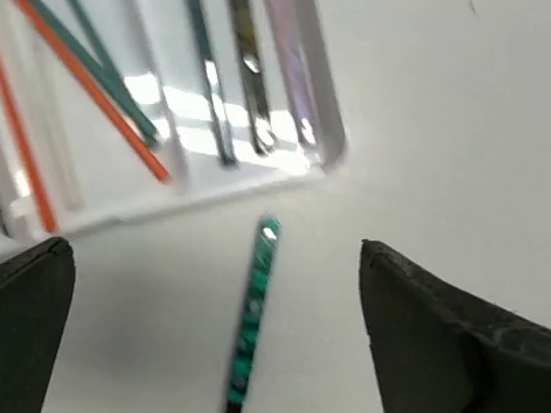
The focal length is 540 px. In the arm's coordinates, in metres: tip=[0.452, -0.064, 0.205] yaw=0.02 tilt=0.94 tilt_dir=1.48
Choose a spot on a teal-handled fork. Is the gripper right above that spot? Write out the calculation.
Teal-handled fork: at (246, 357)
Spot straight below the gripper: (180, 231)
Gap right in the picture ≈ 0.042 m
Gap up in the picture ≈ -0.079 m
Picture right, in the arm's axes = (cos(yaw), sin(yaw)) = (cos(0.02), sin(0.02)) = (1.000, 0.020)
Picture up, in the arm's axes = (-sin(yaw), cos(yaw)) = (-0.020, 1.000)
Move = gap right × picture right + gap up × picture up = 0.042 × (1.000, 0.020) + (-0.079) × (-0.020, 1.000) = (0.044, -0.078) m
New position = tip + move = (0.452, -0.064) + (0.044, -0.078) = (0.496, -0.142) m
Length of the move = √(0.044² + (-0.078)²) = 0.090 m
Lined up (within 0.02 m)? 0.090 ≥ 0.02, so no
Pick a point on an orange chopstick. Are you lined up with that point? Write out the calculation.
Orange chopstick: at (74, 66)
Spot straight below the gripper: (180, 231)
Gap right in the picture ≈ -0.064 m
Gap up in the picture ≈ 0.099 m
Picture right, in the arm's axes = (cos(yaw), sin(yaw)) = (cos(0.02), sin(0.02)) = (1.000, 0.020)
Picture up, in the arm's axes = (-sin(yaw), cos(yaw)) = (-0.020, 1.000)
Move = gap right × picture right + gap up × picture up = -0.064 × (1.000, 0.020) + 0.099 × (-0.020, 1.000) = (-0.066, 0.098) m
New position = tip + move = (0.452, -0.064) + (-0.066, 0.098) = (0.386, 0.034) m
Length of the move = √((-0.066)² + 0.098²) = 0.118 m
Lined up (within 0.02 m)? 0.118 ≥ 0.02, so no
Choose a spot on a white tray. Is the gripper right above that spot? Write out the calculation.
White tray: at (203, 189)
Spot straight below the gripper: (180, 231)
Gap right in the picture ≈ 0.014 m
Gap up in the picture ≈ 0.027 m
Picture right, in the arm's axes = (cos(yaw), sin(yaw)) = (cos(0.02), sin(0.02)) = (1.000, 0.020)
Picture up, in the arm's axes = (-sin(yaw), cos(yaw)) = (-0.020, 1.000)
Move = gap right × picture right + gap up × picture up = 0.014 × (1.000, 0.020) + 0.027 × (-0.020, 1.000) = (0.013, 0.027) m
New position = tip + move = (0.452, -0.064) + (0.013, 0.027) = (0.465, -0.037) m
Length of the move = √(0.013² + 0.027²) = 0.030 m
Lined up (within 0.02 m)? 0.030 ≥ 0.02, so no
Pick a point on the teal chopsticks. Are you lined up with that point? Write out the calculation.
Teal chopsticks: at (62, 32)
Spot straight below the gripper: (180, 231)
Gap right in the picture ≈ -0.073 m
Gap up in the picture ≈ 0.119 m
Picture right, in the arm's axes = (cos(yaw), sin(yaw)) = (cos(0.02), sin(0.02)) = (1.000, 0.020)
Picture up, in the arm's axes = (-sin(yaw), cos(yaw)) = (-0.020, 1.000)
Move = gap right × picture right + gap up × picture up = -0.073 × (1.000, 0.020) + 0.119 × (-0.020, 1.000) = (-0.075, 0.118) m
New position = tip + move = (0.452, -0.064) + (-0.075, 0.118) = (0.377, 0.054) m
Length of the move = √((-0.075)² + 0.118²) = 0.140 m
Lined up (within 0.02 m)? 0.140 ≥ 0.02, so no
